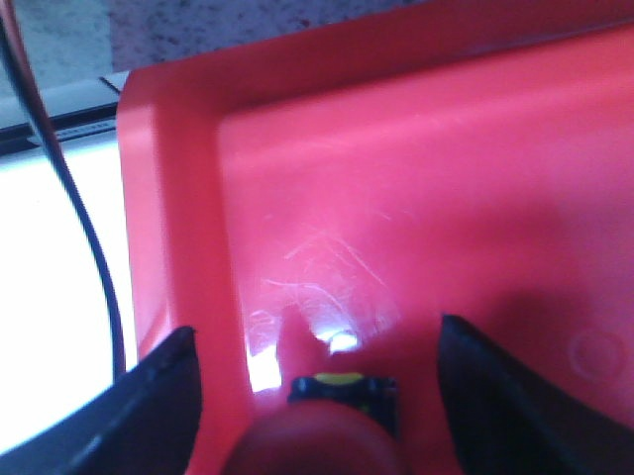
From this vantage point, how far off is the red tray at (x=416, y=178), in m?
0.172 metres

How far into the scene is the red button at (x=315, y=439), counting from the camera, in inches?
5.3 inches

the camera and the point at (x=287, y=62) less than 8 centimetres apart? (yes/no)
no

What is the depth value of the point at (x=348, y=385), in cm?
15.8 centimetres

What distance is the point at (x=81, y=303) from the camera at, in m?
0.186 metres

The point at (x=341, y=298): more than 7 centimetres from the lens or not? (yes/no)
yes

